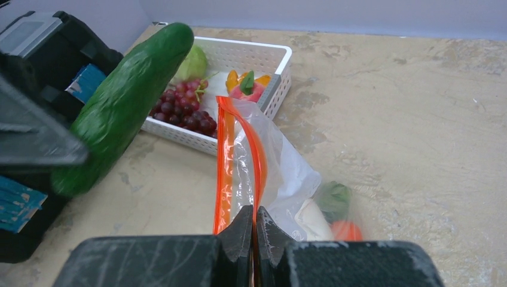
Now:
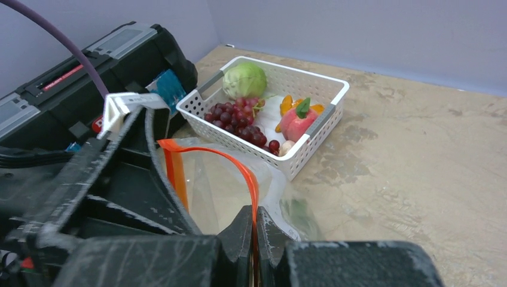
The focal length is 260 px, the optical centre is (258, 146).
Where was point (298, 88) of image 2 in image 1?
[241, 61]
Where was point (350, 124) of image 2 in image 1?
[300, 90]
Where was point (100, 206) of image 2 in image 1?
moved
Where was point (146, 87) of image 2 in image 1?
[66, 90]
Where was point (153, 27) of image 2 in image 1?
[56, 15]
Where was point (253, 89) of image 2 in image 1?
[192, 70]
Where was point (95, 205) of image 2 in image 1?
moved
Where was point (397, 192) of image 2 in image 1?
[355, 154]
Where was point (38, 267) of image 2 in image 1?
moved
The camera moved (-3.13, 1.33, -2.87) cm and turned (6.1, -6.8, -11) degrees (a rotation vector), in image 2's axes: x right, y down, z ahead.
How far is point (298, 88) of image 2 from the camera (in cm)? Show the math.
In image 1: (241, 61)
Lens distortion: small
Corrected for the turn = (241, 61) rotated by (-6.1, 6.8, 11) degrees = (285, 92)
Shift in x = 285 - 298 = -13 px
Pixels from centre = 285 - 258 = 27 px
Depth = (focal length × move right - pixels from centre × move ahead) / shift = (260 × (-3.13) - 27 × (-2.87)) / (-13) = (-813.8 - (-77.49)) / (-13) = -736.31 / (-13) = 56.6 cm
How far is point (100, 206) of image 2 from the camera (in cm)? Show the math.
In image 1: it moved, so can't triangulate
Depth ≈ 12.1 cm
